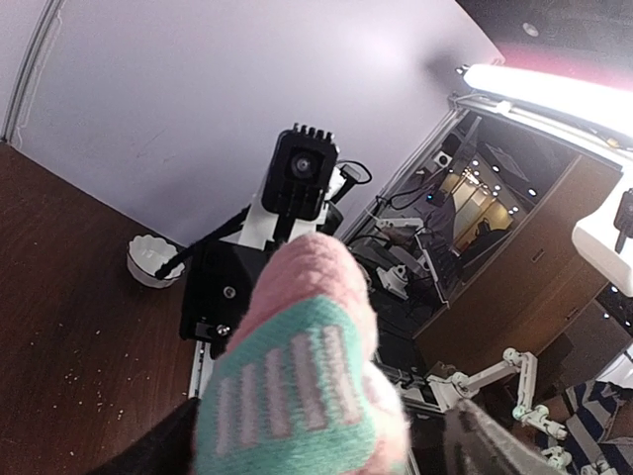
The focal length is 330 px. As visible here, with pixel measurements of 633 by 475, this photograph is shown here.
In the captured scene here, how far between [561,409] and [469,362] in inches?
82.18

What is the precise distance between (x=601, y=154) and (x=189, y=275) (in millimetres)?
567

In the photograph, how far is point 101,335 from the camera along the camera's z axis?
0.472 m

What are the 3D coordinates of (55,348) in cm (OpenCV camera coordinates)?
(-42.4, 15.8, 39.0)

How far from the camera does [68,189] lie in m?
0.660

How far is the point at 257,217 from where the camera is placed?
0.203 meters

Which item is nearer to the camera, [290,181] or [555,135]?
[290,181]

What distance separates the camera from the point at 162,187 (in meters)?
0.805

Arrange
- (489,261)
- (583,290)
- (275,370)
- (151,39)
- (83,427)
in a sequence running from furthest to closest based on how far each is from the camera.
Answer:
(489,261), (583,290), (151,39), (83,427), (275,370)

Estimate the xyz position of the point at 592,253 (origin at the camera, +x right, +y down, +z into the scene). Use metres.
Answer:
(0.311, 0.007, 0.302)

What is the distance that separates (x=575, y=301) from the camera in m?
2.302

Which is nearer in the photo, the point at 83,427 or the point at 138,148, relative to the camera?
the point at 83,427

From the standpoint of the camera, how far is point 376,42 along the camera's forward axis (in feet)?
2.274

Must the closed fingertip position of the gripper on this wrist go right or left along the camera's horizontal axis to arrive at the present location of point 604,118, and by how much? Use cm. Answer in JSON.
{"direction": "right", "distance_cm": 40.9}

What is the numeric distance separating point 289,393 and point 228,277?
0.131 m

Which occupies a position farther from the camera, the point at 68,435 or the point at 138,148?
the point at 138,148

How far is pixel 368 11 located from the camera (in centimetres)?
65.1

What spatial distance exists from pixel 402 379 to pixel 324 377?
1004 millimetres

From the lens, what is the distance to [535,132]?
0.512 metres

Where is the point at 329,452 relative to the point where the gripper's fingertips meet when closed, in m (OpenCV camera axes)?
(0.000, -0.015, -0.039)

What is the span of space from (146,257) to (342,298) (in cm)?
71.6

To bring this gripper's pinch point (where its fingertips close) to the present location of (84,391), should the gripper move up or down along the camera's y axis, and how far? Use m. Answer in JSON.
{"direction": "down", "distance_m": 0.162}

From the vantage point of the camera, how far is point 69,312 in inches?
17.89

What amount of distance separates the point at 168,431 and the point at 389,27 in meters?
0.861

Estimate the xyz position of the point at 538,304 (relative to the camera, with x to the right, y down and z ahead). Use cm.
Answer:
(174.6, 46.0, 232.5)

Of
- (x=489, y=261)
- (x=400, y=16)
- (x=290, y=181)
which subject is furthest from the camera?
(x=489, y=261)

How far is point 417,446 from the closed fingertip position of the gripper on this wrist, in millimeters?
850
